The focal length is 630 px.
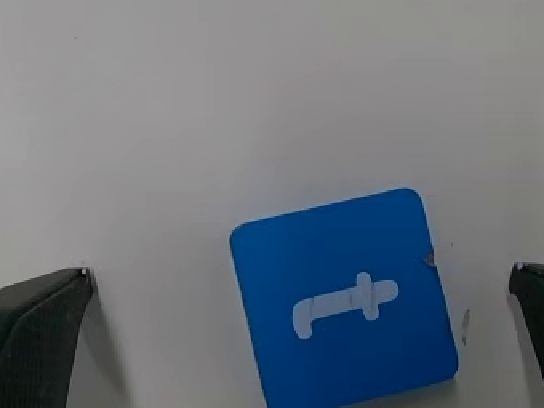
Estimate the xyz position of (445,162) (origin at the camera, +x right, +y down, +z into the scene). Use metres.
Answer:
(0.034, -0.008, 0.127)

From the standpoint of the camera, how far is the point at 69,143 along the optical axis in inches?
4.71

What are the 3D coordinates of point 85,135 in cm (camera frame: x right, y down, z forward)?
(-3.6, -1.3, 12.0)

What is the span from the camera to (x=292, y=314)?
4.06 inches

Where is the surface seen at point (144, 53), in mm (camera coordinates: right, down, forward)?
(-25, -30, 124)

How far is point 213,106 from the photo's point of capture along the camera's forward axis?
0.124 meters

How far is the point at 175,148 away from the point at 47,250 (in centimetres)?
3.1

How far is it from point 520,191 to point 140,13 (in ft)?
0.275

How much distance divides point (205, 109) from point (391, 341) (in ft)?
0.183

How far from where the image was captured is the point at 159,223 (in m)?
0.119

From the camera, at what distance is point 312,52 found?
0.128 meters

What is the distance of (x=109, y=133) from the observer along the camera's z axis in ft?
0.396

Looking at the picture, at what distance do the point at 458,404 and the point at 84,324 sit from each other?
72 millimetres

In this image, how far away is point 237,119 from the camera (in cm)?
12.4

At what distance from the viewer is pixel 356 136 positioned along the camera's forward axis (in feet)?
0.414

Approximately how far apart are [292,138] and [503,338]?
0.183 feet

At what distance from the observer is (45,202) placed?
0.386ft
